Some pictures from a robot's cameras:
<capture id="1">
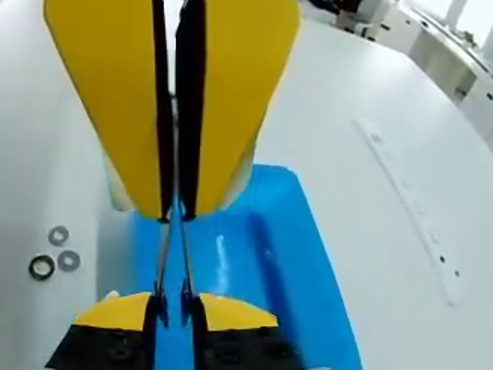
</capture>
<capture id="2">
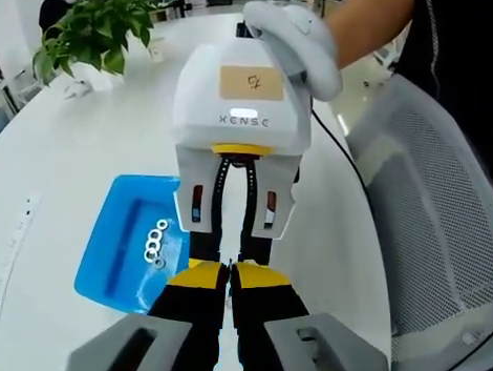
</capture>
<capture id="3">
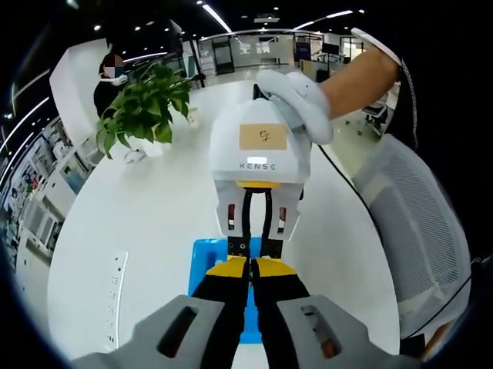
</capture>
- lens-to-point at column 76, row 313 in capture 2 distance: 18.6 centimetres
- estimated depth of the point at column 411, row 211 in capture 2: 25.4 centimetres
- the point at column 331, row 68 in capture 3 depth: 346.6 centimetres
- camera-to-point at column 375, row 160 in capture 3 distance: 30.3 centimetres
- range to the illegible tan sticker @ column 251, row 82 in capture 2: 8.3 centimetres
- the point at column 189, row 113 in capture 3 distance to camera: 61.6 centimetres
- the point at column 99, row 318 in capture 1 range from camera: 8.2 centimetres
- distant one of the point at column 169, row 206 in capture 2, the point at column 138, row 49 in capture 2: The point at column 138, row 49 in capture 2
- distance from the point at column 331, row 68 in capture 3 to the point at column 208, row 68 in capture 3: 423.2 centimetres
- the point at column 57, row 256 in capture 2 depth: 23.0 centimetres
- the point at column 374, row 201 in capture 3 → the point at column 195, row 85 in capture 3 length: 192.2 centimetres
